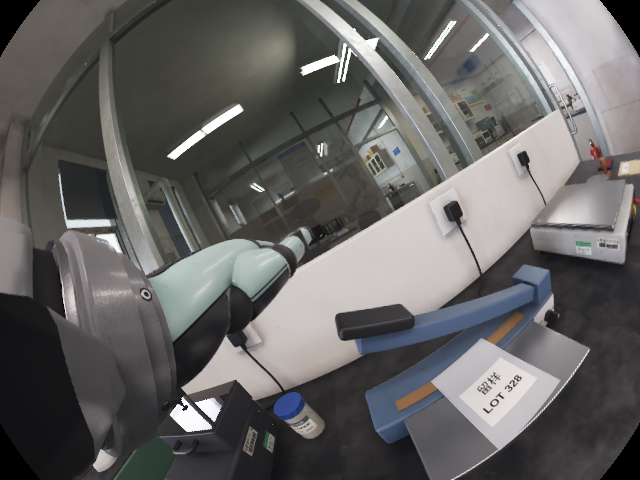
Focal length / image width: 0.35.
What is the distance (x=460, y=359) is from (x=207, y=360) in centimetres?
32.4

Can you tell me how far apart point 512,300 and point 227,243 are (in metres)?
0.327

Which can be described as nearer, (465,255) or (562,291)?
(562,291)

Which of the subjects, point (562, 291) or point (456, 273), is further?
point (456, 273)

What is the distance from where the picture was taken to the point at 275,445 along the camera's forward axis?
0.298 meters

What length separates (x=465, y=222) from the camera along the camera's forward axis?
0.457 meters

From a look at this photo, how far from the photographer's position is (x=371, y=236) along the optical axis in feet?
1.488

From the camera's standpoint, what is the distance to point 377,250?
0.456 meters

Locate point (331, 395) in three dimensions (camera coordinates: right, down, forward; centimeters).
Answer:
(2.4, 33.1, 39.2)

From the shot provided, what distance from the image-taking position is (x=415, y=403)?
0.219 meters

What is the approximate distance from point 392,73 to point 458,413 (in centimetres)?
83.3

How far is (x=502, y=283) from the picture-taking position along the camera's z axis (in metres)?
0.384

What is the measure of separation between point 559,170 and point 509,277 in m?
0.585

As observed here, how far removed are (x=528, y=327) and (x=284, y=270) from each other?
0.338m

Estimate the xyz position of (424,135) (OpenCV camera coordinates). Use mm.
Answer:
(314, -314, 566)

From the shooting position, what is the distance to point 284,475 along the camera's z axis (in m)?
0.218

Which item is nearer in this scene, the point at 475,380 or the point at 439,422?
the point at 439,422

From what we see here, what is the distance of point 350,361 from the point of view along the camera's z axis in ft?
1.556

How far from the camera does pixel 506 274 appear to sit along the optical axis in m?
0.397

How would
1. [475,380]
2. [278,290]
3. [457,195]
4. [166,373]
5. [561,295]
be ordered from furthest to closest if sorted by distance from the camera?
[457,195] > [561,295] > [475,380] > [278,290] > [166,373]

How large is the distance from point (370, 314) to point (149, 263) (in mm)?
753

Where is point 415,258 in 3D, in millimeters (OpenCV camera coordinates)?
(211, 41, 459)

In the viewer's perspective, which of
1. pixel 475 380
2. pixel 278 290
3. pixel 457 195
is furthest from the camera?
pixel 457 195
